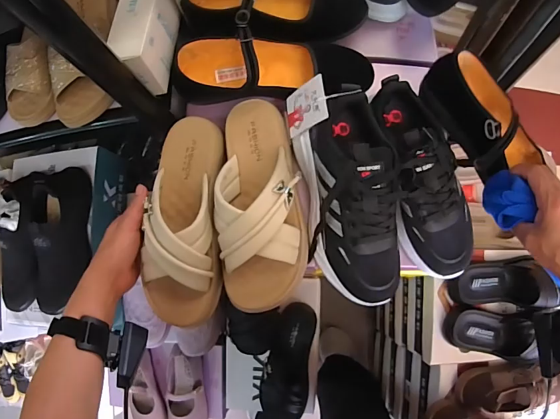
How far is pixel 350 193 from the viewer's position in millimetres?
411

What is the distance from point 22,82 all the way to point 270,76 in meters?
0.33

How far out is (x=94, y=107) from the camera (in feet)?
1.52

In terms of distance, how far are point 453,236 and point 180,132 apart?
352 millimetres

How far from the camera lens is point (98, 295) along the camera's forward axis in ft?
1.28

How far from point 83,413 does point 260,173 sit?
1.059 ft

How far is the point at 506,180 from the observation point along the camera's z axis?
0.37 metres

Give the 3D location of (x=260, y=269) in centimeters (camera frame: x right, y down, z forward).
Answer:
(-2.2, 6.7, 45.5)

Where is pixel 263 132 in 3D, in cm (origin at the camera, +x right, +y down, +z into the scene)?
(-1.9, -9.2, 48.0)

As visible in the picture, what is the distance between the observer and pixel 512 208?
0.36 m

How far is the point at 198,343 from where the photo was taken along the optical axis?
667 mm

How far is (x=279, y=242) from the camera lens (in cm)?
44.2

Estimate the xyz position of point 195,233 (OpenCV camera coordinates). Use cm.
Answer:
(-8.7, 2.4, 41.8)

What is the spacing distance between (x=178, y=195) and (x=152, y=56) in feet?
0.55

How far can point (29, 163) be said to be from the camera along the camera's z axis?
65.5cm

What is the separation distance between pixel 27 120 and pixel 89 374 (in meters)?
0.35

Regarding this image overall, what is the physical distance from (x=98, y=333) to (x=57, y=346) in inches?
1.88

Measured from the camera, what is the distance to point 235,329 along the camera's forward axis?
0.67m
